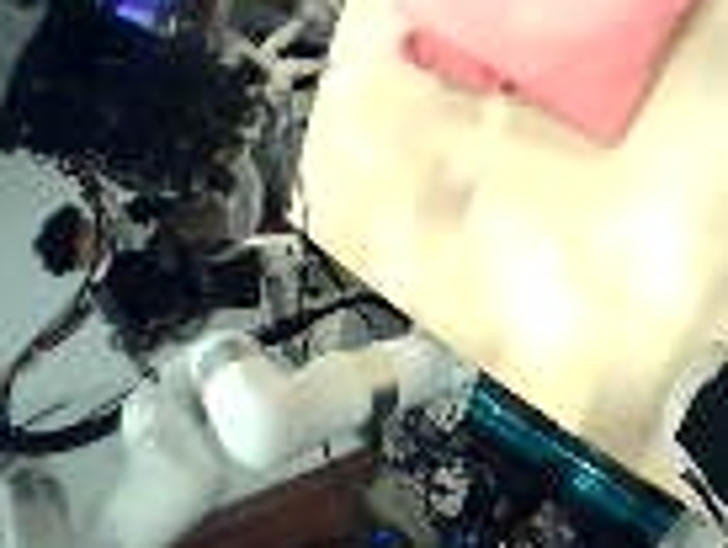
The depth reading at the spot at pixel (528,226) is 40.5 centimetres.
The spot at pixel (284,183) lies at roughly 152.7 centimetres from the camera.
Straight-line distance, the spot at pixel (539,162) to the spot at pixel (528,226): 7.1 centimetres.
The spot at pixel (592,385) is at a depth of 35.4 centimetres.
